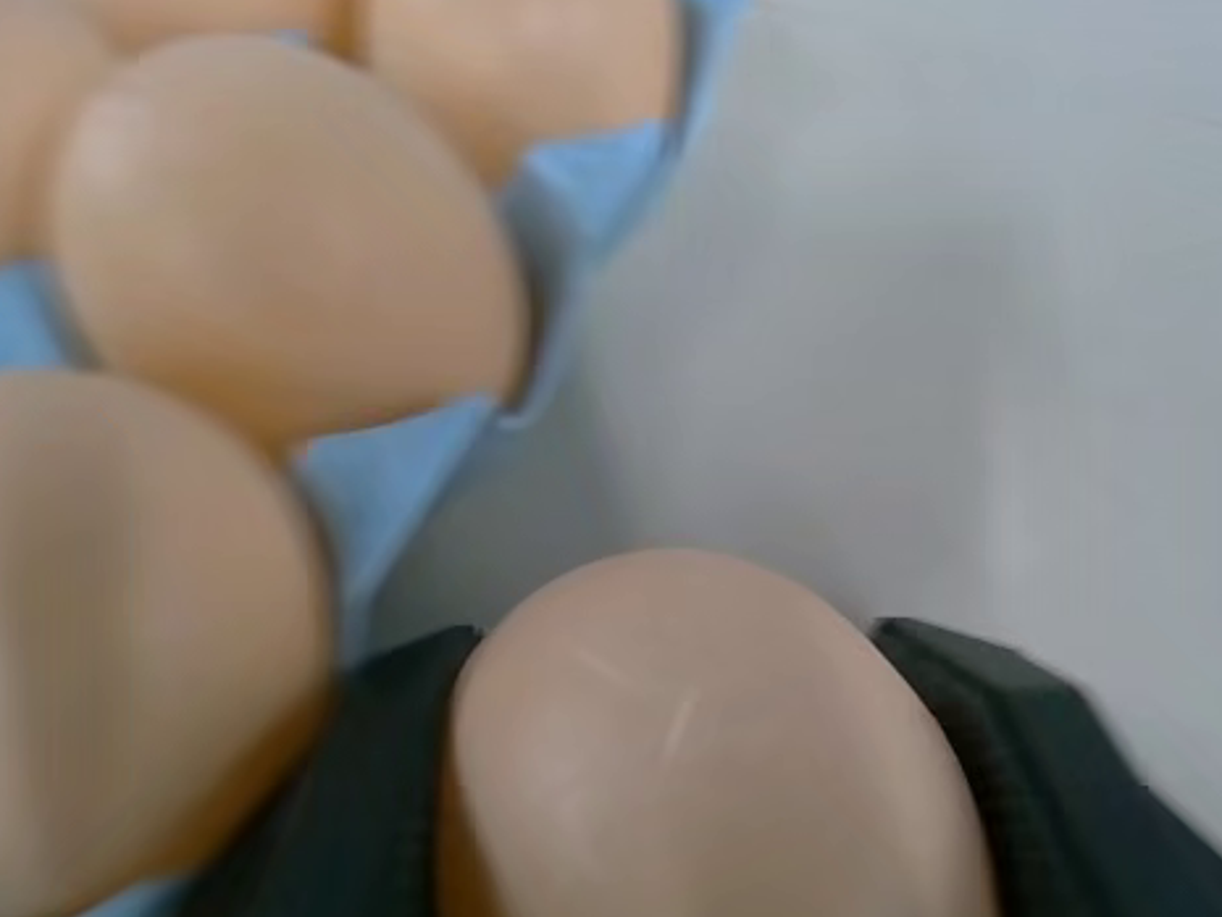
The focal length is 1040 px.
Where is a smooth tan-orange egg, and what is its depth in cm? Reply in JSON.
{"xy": [279, 253], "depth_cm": 8.3}
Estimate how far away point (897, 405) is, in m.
0.125
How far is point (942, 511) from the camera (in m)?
0.117
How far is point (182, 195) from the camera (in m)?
0.081
